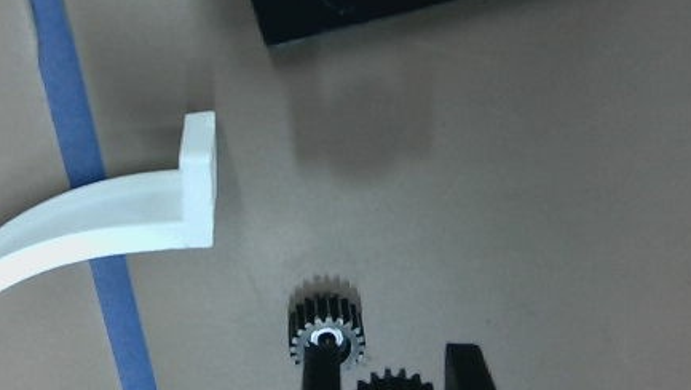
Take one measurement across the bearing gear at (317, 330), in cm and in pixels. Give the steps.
Real span ≈ 2.0 cm
Edges: (289, 330), (361, 330)
Span in the image = 361 - 289 = 72 px
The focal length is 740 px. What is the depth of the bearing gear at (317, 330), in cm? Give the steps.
Distance from the camera = focal length * real span / span in the image = 740 * 2.0 / 72 = 20.6 cm
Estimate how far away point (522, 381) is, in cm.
22.7
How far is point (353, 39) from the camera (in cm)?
18.5
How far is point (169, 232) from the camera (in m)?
0.172
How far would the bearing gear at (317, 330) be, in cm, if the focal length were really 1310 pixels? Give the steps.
Distance from the camera = focal length * real span / span in the image = 1310 * 2.0 / 72 = 36.4 cm
